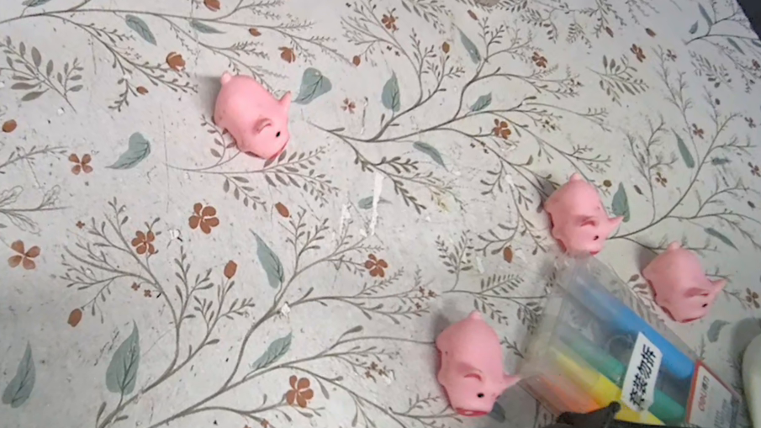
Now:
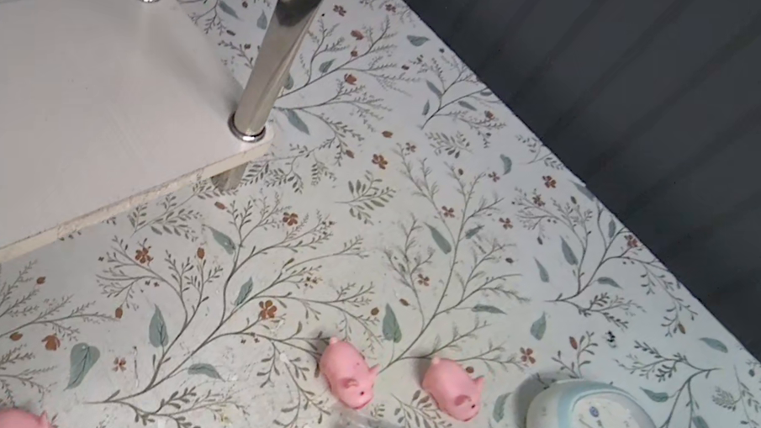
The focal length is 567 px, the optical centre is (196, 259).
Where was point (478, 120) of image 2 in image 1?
[745, 65]
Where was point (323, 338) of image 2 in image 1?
[551, 181]
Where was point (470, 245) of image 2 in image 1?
[714, 172]
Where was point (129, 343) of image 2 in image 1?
[362, 92]
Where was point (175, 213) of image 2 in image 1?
[427, 0]
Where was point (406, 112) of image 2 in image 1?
[673, 22]
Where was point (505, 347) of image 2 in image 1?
[732, 280]
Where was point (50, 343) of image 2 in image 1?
[286, 54]
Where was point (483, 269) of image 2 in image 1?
[723, 199]
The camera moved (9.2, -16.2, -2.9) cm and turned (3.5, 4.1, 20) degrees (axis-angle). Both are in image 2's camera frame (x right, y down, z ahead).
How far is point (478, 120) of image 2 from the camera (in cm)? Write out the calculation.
Same point in image 1: (745, 65)
Lens distortion: small, but non-square pixels can throw off triangulation
Depth ≈ 62.3 cm
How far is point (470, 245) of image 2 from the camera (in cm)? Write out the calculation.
Same point in image 1: (714, 172)
Lens distortion: small
Corrected for the turn = (714, 172) rotated by (-3.5, -4.1, -20) degrees = (588, 58)
Disparity in y = 58 - 245 = -187 px
Pixels from centre = 58 - 259 = -201 px
Depth = (focal length · move down - pixels from centre · move ahead) / disparity = (567 · (-16.2) - (-201) · (-2.9)) / (-187) = (-9185.4 - 582.9) / (-187) = -9768.3 / (-187) = 52.2 cm
